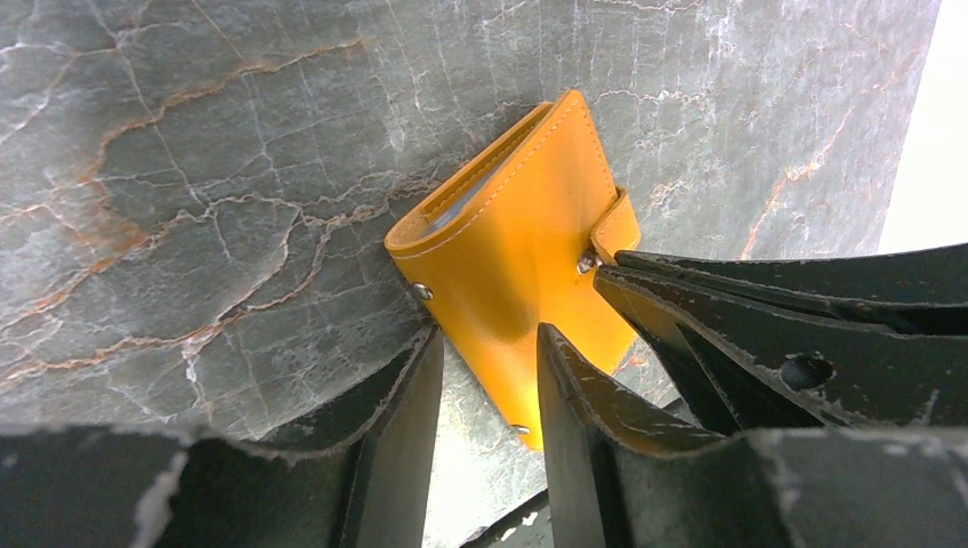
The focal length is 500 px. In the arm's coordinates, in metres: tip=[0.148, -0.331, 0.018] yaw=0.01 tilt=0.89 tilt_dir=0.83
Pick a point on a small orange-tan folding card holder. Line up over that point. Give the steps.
Small orange-tan folding card holder: at (514, 252)
Going straight down, the gripper lands at: (485, 337)
Error right in the picture ≈ 0.003 m
Error up in the picture ≈ 0.027 m
Picture right, in the arm's axes = (cos(yaw), sin(yaw)) = (cos(0.01), sin(0.01)) = (1.000, 0.010)
Picture up, in the arm's axes = (-sin(yaw), cos(yaw)) = (-0.010, 1.000)
Move = error right × picture right + error up × picture up = 0.003 × (1.000, 0.010) + 0.027 × (-0.010, 1.000) = (0.003, 0.027) m
New position = tip + move = (0.148, -0.331) + (0.003, 0.027) = (0.151, -0.304) m
Distance to move = √(0.003² + 0.027²) = 0.027 m
Already lined up (within 0.02 m)? 0.027 ≥ 0.02, so no
